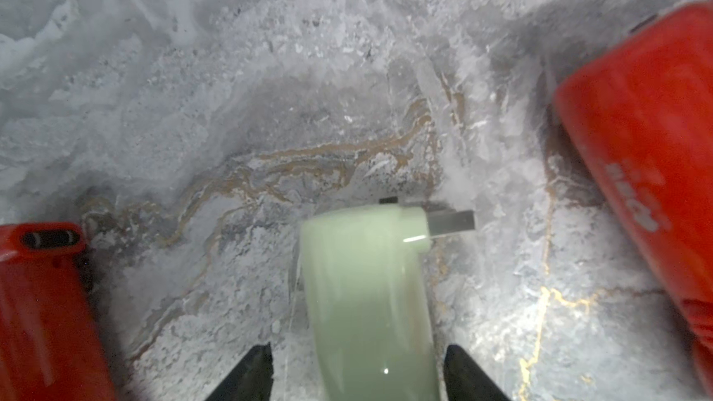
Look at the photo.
* **the pale green flashlight at x=370, y=297 lateral position vs fingertips:** Right 0.4 centimetres.
* **Image-frame vertical shift to point the fingers at the pale green flashlight at x=370, y=297:** Up.
